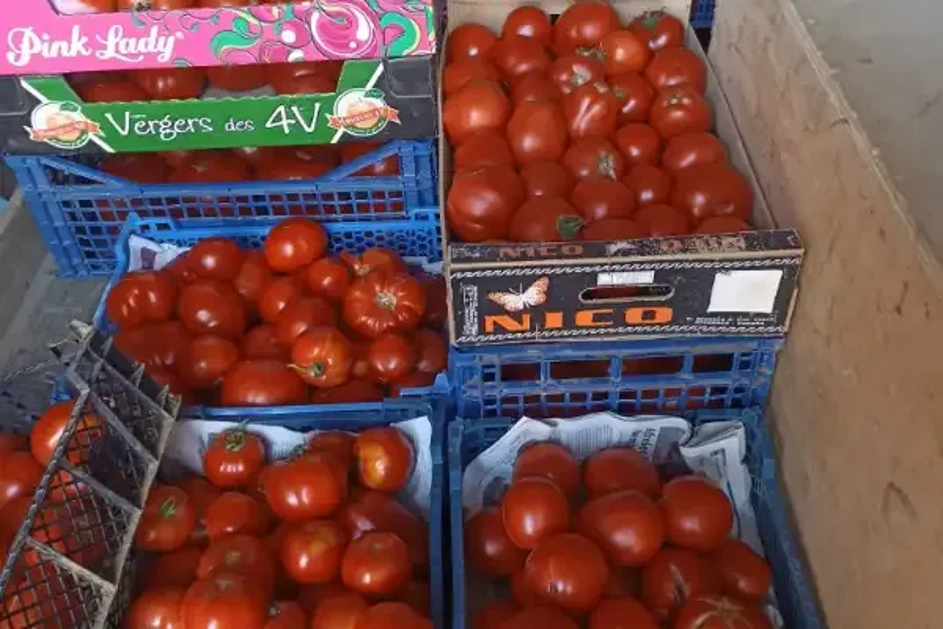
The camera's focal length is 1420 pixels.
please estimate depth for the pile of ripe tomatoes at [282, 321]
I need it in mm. 1342 mm
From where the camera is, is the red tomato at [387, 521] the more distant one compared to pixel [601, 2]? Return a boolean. False
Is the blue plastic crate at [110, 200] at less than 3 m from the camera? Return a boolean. True
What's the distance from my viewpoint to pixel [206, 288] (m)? 1.373 m
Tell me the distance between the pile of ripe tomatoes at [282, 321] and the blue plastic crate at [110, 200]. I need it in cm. 27.1 cm
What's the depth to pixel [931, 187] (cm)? 100.3 cm
